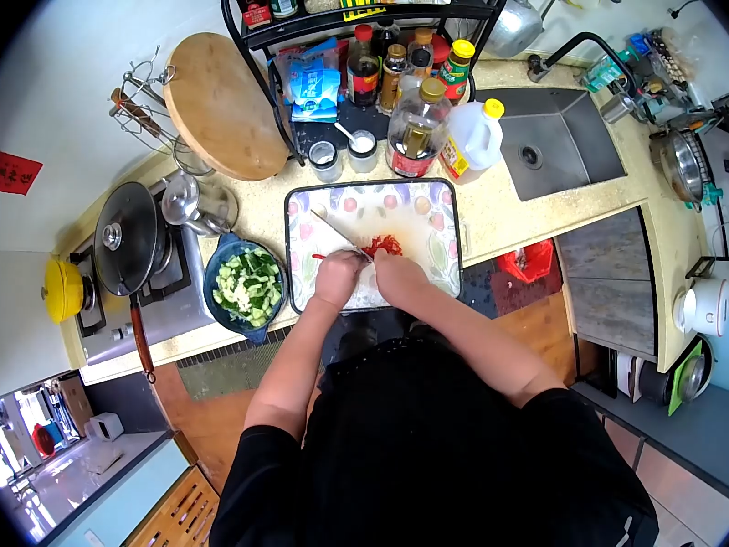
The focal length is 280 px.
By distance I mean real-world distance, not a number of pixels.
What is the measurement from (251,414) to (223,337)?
0.380 metres

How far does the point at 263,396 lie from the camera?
36.5 cm

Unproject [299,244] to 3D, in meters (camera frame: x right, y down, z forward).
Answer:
(-0.146, -0.065, 0.619)

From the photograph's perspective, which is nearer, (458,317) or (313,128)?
(458,317)

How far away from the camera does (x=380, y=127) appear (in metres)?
0.596

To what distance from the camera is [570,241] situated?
4.220ft

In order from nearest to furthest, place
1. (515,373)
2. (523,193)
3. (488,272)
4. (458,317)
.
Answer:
(515,373) < (458,317) < (523,193) < (488,272)

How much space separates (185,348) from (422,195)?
74.7 centimetres

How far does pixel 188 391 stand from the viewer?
1.436 m

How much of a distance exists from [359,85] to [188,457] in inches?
85.86

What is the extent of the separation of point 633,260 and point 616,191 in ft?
1.488

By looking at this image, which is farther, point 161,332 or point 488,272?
point 488,272

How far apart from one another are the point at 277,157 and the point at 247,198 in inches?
7.83

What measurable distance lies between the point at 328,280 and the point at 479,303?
118.9 cm

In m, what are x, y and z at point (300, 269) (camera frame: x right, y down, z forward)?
(-0.144, -0.008, 0.620)

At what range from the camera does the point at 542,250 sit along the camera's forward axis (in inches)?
48.35

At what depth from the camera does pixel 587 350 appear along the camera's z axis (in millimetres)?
1318

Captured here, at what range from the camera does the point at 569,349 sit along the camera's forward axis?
4.906ft

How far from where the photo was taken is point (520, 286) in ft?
4.736

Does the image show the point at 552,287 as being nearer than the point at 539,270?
No

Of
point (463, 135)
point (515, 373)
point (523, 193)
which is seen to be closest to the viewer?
point (515, 373)

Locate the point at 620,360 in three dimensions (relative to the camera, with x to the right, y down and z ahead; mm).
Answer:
(1459, 486, 1037)

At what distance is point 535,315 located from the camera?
1.458m
